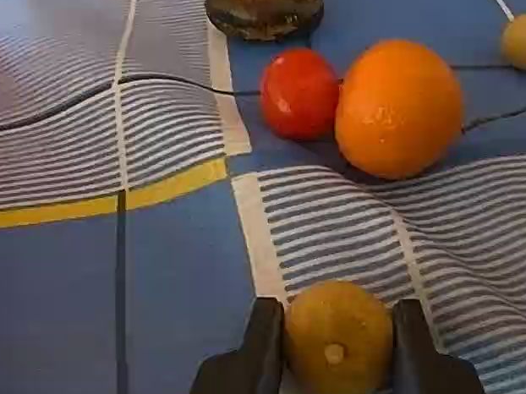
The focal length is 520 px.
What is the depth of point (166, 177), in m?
0.152
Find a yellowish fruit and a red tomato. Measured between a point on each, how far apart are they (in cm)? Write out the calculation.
Yellowish fruit: pixel (340, 331), depth: about 10.5 cm
Red tomato: pixel (298, 91), depth: about 16.3 cm
Difference in the image plane: about 6.1 cm
Depth difference = 16.3 - 10.5 = 5.8 cm
Distance = sqrt(difference in the image plane^2 + depth difference^2) = sqrt(6.1^2 + 5.8^2) = 8.4 cm
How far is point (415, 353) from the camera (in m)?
0.095
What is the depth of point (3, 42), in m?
0.204
